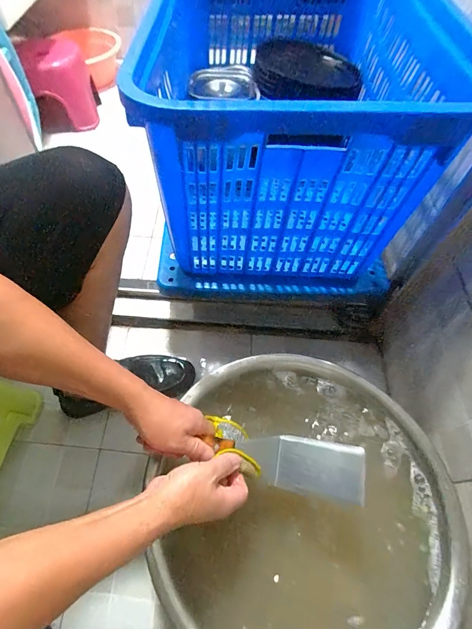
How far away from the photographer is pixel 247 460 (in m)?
0.460

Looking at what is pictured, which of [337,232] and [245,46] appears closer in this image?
[337,232]

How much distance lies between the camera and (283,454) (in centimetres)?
48.3

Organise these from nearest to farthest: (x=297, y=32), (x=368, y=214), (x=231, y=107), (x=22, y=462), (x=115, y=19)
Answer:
(x=231, y=107)
(x=368, y=214)
(x=22, y=462)
(x=297, y=32)
(x=115, y=19)

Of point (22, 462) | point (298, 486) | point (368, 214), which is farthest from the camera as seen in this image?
point (22, 462)

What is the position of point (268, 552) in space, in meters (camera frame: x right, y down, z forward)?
(0.044, 0.353, 0.500)

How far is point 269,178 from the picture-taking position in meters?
0.491

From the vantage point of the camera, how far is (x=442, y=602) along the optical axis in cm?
48.1

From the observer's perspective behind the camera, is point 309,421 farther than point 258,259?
No

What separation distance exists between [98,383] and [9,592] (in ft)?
0.643

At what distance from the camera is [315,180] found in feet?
1.641

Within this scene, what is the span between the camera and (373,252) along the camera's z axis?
62.4 cm

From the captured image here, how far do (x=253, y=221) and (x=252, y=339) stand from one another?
0.337 meters

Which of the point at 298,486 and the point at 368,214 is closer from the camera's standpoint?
the point at 298,486

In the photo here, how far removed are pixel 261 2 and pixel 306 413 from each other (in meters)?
0.980

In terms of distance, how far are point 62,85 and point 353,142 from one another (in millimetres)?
1180

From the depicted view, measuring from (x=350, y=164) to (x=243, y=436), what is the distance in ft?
1.335

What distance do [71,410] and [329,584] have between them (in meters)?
0.543

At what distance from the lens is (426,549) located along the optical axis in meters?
0.518

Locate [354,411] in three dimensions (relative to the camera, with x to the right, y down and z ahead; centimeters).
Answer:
(19.7, 16.8, 60.3)

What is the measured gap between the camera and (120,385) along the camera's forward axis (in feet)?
1.291

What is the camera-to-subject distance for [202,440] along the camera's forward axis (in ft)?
1.499

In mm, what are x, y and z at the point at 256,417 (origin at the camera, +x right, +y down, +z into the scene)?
(29, 182, 595)
